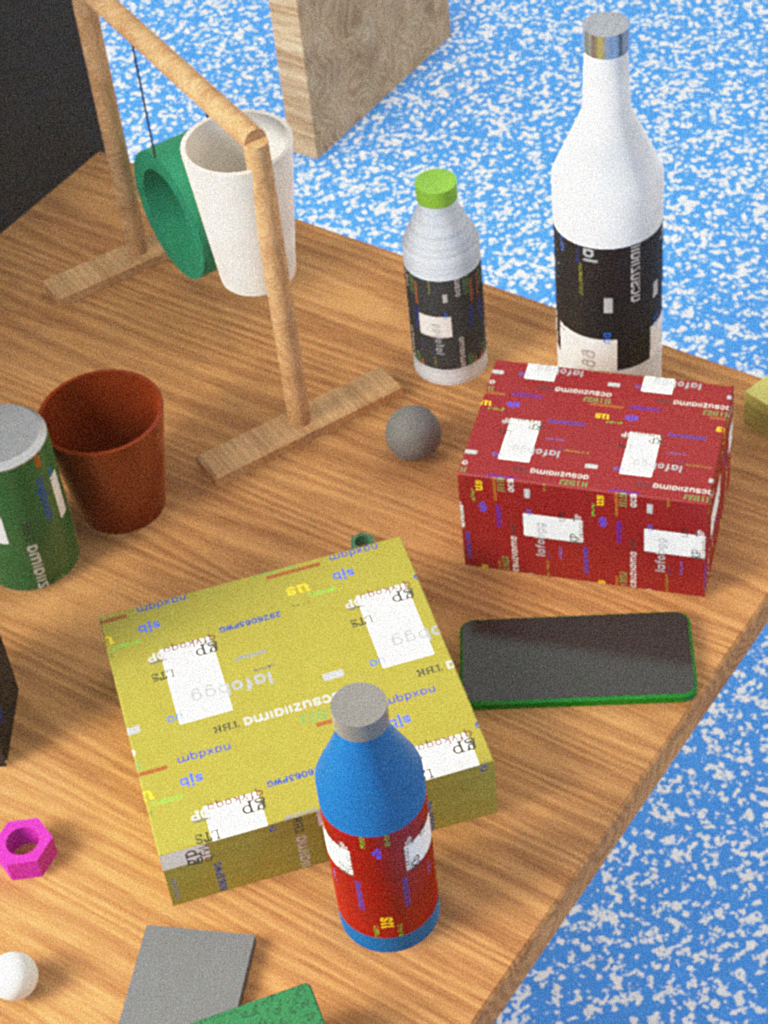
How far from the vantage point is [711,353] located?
8.998 feet

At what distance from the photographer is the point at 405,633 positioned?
1.269 meters

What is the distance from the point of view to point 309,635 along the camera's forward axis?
4.184ft

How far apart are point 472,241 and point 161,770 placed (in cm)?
45.8

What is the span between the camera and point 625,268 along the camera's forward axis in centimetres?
138.0

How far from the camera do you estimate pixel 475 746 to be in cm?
120.2

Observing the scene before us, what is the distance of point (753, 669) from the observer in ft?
7.704

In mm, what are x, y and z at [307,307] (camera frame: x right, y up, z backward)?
(-60, 161, -1589)

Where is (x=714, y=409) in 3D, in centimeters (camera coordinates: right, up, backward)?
(21.9, 6.8, -133.6)

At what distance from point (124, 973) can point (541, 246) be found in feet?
6.307

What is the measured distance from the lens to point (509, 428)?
1.341 meters

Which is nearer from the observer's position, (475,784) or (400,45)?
(475,784)

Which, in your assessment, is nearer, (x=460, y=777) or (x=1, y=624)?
(x=460, y=777)

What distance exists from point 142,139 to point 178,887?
7.237 feet

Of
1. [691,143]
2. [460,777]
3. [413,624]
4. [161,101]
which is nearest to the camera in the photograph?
[460,777]

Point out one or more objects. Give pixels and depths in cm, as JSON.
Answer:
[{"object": "box", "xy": [265, 712], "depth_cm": 123.4}, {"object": "bottle", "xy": [377, 825], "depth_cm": 108.0}]

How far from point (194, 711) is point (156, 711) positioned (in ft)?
0.078

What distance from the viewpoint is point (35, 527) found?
1354mm
